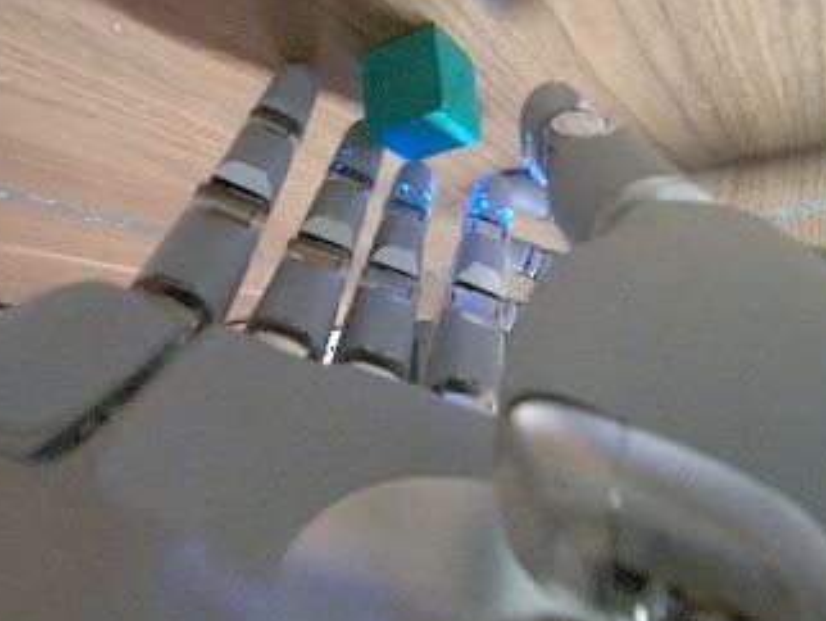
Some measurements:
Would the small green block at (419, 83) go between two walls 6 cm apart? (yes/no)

yes

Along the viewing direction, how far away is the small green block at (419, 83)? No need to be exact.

It's about 16 cm away.

